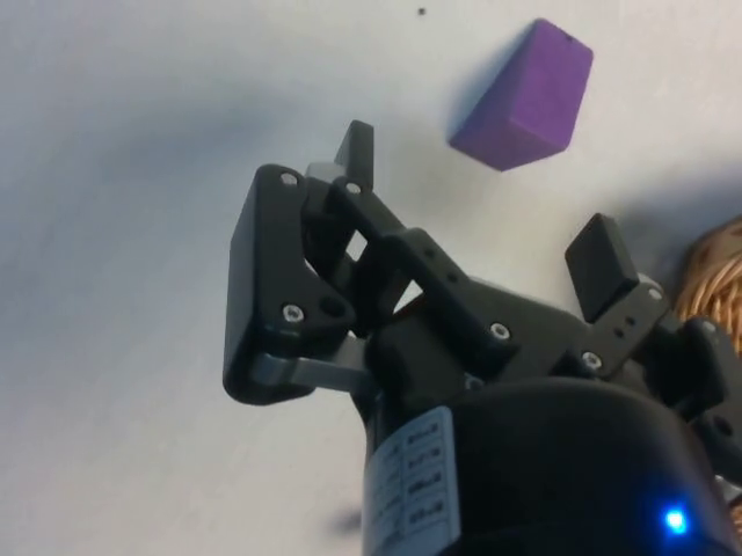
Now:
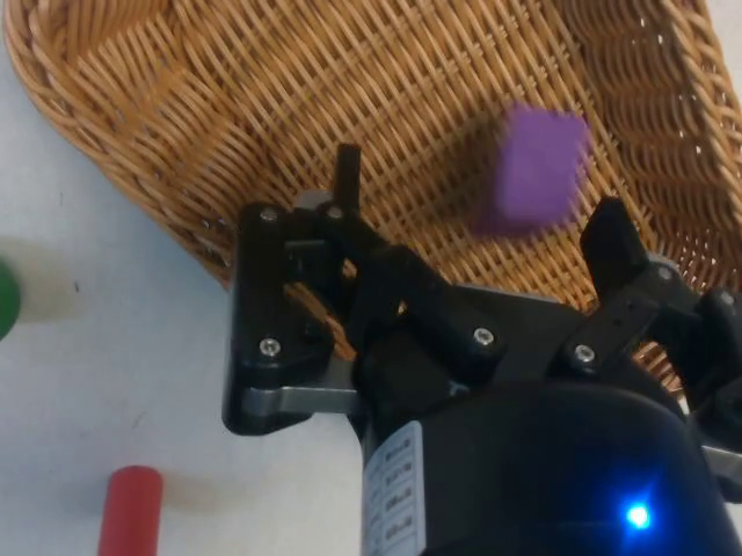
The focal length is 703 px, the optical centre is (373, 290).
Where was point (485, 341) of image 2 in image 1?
moved
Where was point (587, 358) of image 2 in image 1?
moved
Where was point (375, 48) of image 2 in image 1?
out of view
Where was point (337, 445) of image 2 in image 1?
hidden
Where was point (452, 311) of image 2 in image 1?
moved
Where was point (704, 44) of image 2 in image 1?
out of view
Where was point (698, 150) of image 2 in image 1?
out of view
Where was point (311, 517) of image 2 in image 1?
out of view
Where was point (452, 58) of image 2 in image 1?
out of view
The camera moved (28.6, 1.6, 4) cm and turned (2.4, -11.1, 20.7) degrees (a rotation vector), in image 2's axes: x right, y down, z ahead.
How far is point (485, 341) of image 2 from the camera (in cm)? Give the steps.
In image 1: it moved, so can't triangulate
Depth ~ 13.7 cm
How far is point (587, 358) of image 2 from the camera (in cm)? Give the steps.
In image 1: it moved, so can't triangulate
Depth ~ 13.9 cm
